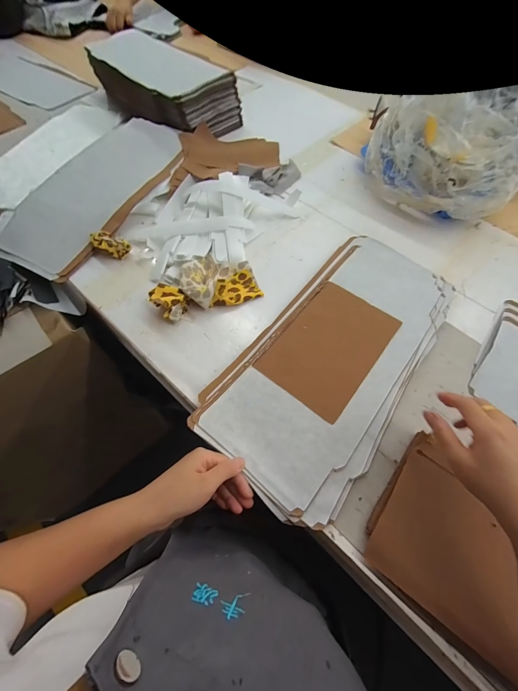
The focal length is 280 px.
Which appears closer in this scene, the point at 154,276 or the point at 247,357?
the point at 247,357

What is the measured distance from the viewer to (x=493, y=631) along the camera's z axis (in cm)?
26.9

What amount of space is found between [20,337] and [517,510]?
0.644m

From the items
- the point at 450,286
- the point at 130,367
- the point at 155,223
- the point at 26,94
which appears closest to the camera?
the point at 450,286

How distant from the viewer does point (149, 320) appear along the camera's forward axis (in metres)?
0.452

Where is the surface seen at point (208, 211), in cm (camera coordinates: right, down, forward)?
(-9.9, -26.3, 55.3)

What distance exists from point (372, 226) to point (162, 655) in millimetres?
653

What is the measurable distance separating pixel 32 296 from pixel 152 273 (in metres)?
0.205

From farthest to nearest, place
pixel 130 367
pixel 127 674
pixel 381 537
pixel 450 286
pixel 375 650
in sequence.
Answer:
pixel 130 367, pixel 450 286, pixel 375 650, pixel 381 537, pixel 127 674

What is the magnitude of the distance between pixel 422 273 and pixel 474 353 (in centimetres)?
15.6

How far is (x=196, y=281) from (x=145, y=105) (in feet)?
1.689

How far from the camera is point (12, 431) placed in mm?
529

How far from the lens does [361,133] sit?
70.3 cm

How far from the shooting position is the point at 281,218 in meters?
0.573

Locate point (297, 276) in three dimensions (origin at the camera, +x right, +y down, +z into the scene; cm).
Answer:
(6.9, -12.3, 50.7)

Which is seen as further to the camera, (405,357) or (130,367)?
(130,367)

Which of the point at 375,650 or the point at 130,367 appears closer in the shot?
the point at 375,650

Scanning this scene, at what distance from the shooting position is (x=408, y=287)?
474mm

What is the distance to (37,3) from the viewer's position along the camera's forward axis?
36.51 inches

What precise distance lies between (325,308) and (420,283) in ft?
0.577

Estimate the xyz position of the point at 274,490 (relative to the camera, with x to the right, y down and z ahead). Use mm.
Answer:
(17, 165, 322)

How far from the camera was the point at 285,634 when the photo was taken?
0.199 metres

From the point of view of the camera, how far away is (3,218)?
1.766ft
